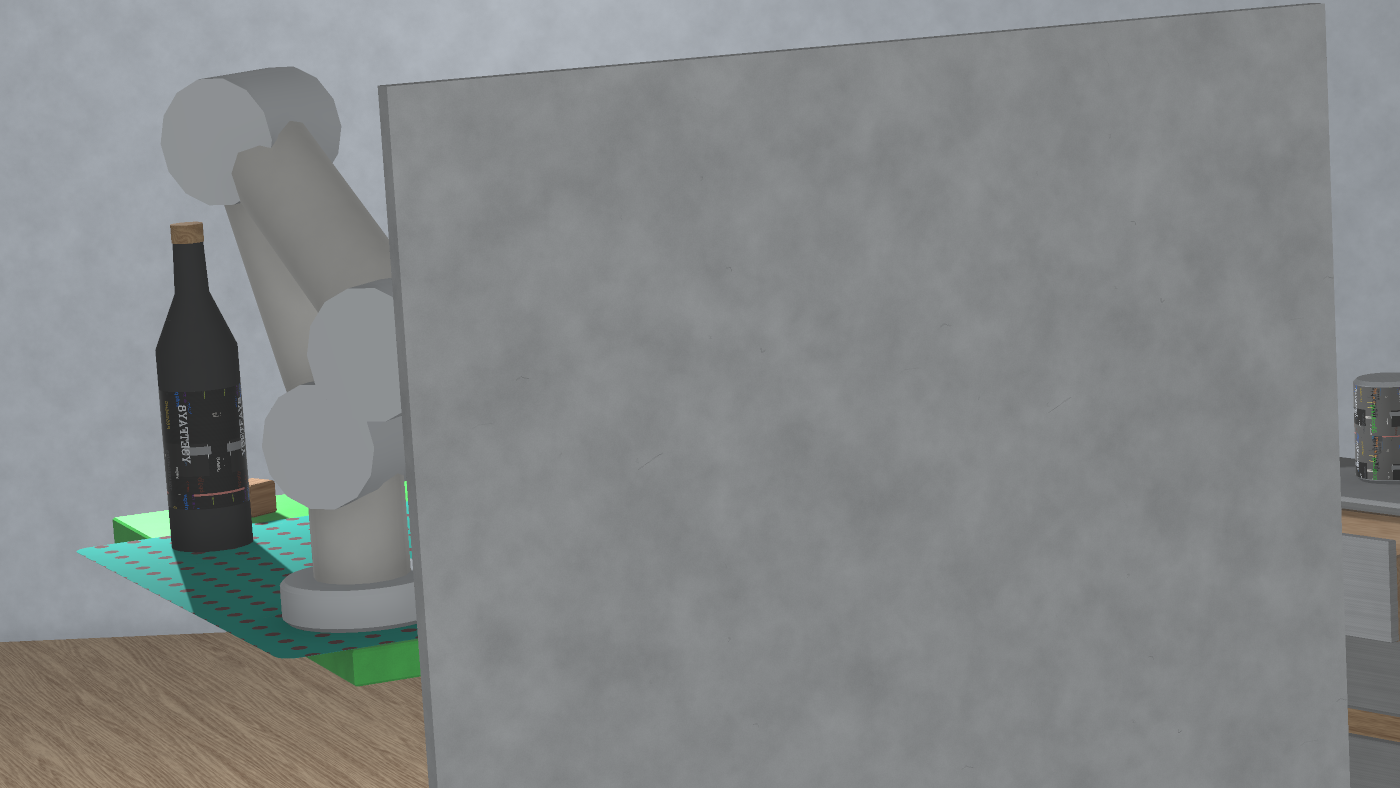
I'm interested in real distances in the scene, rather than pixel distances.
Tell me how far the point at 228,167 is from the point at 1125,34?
28.81 inches

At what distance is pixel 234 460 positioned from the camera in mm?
3336

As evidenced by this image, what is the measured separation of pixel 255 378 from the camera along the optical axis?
19.801 ft

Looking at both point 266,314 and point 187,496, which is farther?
point 187,496

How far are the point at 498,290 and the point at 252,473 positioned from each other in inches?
135.62

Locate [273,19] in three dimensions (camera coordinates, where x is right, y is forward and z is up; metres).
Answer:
(-0.701, 5.937, 0.616)

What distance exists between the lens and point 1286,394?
2.976 meters

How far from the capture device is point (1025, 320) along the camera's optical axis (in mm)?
2865

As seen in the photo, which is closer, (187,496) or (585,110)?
(585,110)

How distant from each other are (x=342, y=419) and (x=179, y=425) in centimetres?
43.2

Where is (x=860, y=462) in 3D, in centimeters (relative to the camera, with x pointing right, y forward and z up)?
(12.5, 281.9, -5.4)

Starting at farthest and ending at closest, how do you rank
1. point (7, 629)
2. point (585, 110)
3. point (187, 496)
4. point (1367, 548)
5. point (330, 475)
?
point (7, 629)
point (1367, 548)
point (187, 496)
point (330, 475)
point (585, 110)

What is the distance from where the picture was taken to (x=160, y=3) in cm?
594.5

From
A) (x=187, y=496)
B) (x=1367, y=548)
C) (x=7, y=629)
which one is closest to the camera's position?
(x=187, y=496)

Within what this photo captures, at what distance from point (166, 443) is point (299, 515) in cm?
20.0

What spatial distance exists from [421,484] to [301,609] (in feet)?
1.115

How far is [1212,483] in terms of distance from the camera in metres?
2.956

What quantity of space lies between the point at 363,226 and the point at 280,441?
0.216 m

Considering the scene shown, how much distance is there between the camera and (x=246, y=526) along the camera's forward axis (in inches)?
132.06

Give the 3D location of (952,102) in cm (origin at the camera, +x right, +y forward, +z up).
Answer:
(19.7, 281.5, 22.7)

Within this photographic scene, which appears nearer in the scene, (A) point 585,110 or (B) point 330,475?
(A) point 585,110

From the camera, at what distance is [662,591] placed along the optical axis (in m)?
2.761

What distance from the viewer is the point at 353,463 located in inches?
115.50
